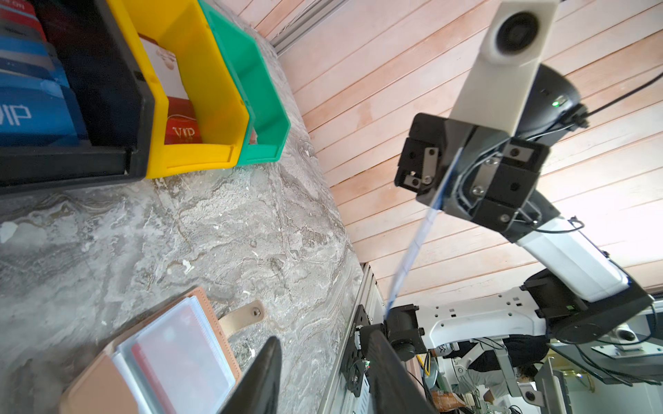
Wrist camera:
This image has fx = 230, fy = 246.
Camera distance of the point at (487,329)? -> Depth: 0.405m.
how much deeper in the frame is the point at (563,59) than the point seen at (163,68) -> 0.289m.
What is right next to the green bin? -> The yellow bin is right next to the green bin.
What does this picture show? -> A robot's wrist camera looks over a grey marbled table with plastic bins and a cardboard box, with a white and black robot arm beside a wood-plank wall.
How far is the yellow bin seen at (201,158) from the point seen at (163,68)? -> Estimated: 0.116m.
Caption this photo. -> Robot workspace with colourful bins
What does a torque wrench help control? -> How tightly a bolt is turned
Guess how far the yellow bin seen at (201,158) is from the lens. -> Estimated at 0.253m.
